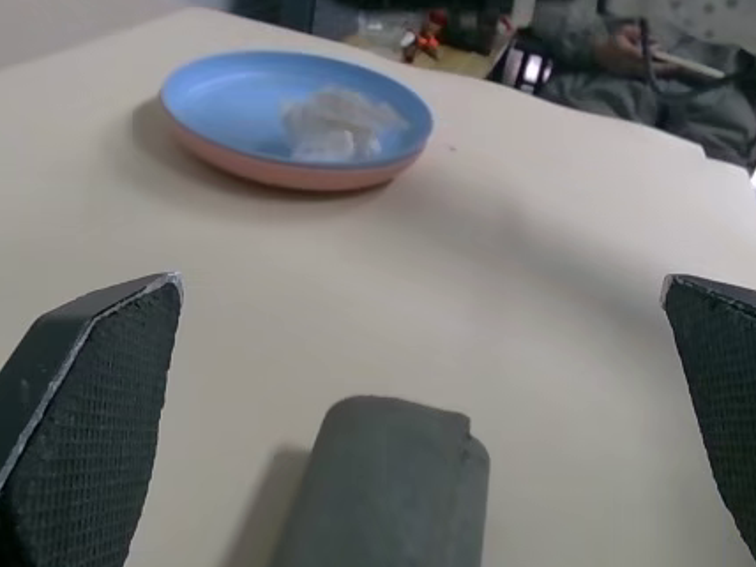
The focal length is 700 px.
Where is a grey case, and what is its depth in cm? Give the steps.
Position in the image: (368, 543)
Edge pixels: (287, 524), (480, 543)
Apparent size = √((480 − 287)² + (543 − 524)²) = 194 px
Actual size ≈ 6.0 cm
Distance from the camera = focal length × actual size / apparent size = 700 × 6.0 / 194 = 21.6 cm
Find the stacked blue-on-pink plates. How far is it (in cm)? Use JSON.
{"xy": [219, 108], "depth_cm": 52.3}
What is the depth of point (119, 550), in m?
0.077
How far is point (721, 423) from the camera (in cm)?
8.7
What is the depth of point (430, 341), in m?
0.342
